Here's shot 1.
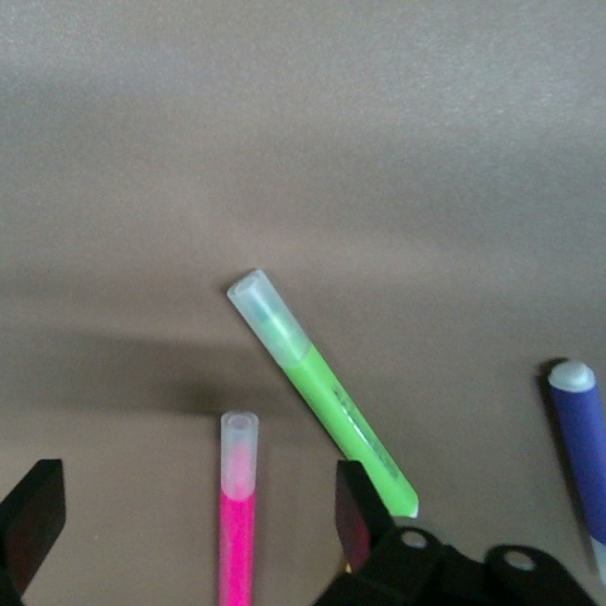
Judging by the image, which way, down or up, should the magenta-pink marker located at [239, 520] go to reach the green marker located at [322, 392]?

Up

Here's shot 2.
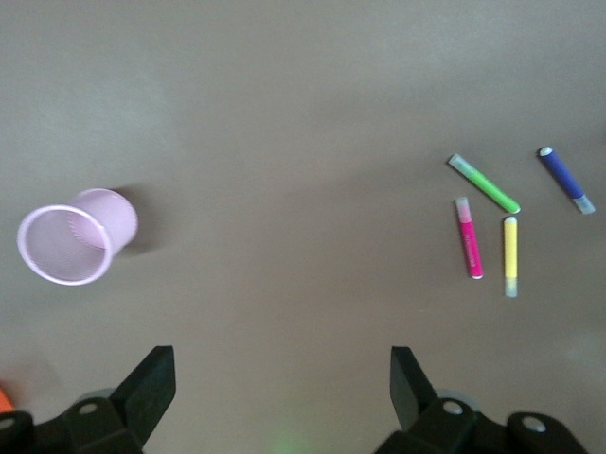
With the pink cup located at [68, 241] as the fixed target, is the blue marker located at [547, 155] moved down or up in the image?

Down

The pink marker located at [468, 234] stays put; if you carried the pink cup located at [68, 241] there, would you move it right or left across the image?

Right

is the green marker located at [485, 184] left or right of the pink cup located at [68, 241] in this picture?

Right

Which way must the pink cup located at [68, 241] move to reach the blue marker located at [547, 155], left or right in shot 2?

Right

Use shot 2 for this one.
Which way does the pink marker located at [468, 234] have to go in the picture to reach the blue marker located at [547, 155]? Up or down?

Up

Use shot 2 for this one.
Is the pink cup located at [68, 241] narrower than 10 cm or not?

Yes

